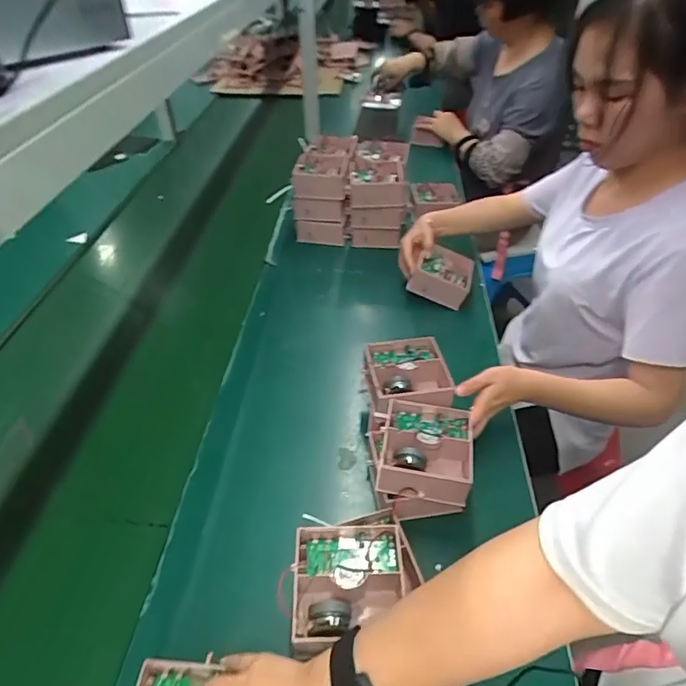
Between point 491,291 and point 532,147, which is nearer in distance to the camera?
point 532,147

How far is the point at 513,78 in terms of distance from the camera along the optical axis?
109.1 cm

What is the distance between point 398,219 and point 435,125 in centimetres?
57.5

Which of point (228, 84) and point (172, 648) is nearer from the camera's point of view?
point (172, 648)

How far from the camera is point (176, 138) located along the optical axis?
144.4cm

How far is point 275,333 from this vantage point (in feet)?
2.706

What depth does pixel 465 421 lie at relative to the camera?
0.579 m

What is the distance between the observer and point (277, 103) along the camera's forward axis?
1.809 metres

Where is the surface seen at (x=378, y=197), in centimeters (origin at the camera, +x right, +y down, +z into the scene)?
(6.9, -28.2, 92.5)

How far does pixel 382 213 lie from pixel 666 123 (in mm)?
493

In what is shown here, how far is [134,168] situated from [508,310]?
139.0 centimetres

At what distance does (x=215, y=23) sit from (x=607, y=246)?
827 mm

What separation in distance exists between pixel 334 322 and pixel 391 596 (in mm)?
500

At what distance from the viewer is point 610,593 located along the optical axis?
0.266 m

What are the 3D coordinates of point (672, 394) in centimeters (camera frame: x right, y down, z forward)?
(43.3, 6.7, 62.8)

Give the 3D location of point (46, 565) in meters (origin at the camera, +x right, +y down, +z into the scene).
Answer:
(-0.350, 0.262, 0.564)

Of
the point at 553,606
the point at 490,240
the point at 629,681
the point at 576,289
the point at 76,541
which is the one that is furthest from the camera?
the point at 490,240

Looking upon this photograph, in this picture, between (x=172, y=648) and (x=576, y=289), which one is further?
(x=576, y=289)

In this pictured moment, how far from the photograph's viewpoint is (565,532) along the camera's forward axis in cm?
28.8

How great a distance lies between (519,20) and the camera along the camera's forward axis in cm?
107.0

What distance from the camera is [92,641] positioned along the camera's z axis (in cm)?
53.7

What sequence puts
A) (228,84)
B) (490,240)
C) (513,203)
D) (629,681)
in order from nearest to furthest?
(629,681) < (513,203) < (490,240) < (228,84)

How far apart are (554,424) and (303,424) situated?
17.00 inches
